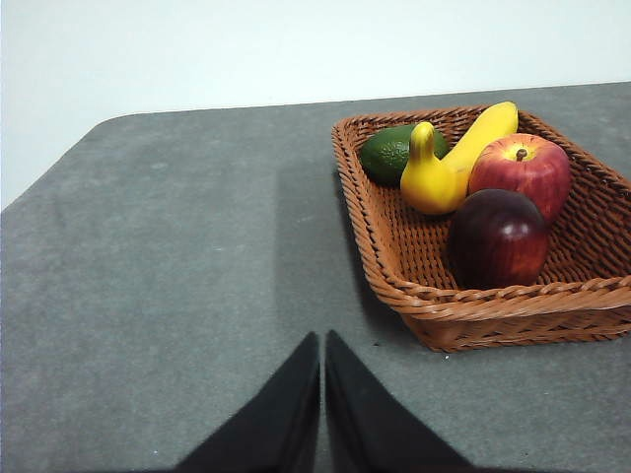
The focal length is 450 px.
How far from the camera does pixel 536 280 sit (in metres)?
0.306

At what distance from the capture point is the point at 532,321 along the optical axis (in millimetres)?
242

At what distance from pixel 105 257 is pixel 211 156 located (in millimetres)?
212

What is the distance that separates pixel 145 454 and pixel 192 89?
0.568 m

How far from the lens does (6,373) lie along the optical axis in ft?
0.880

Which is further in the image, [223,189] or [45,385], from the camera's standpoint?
[223,189]

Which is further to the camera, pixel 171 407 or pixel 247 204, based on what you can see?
pixel 247 204

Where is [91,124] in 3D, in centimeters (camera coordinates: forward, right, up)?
(69.0, -35.5, 17.3)

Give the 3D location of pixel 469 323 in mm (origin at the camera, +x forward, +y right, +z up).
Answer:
(237, 78, -46)

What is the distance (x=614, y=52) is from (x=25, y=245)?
2.718ft

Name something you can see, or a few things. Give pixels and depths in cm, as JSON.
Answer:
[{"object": "red apple", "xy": [521, 170], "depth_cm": 31.2}, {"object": "green avocado", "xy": [392, 153], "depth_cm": 40.5}, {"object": "brown wicker basket", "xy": [473, 305], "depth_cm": 21.7}, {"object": "yellow banana", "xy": [457, 155], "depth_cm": 37.4}, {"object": "dark maroon plum", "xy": [499, 238], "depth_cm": 26.3}]

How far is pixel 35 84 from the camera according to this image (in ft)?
2.135

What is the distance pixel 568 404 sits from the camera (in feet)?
0.779

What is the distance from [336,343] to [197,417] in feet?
0.532

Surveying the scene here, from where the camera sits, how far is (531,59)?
69.1cm

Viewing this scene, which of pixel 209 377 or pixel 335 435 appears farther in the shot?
pixel 209 377

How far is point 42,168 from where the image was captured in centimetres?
71.8

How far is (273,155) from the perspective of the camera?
0.536 metres
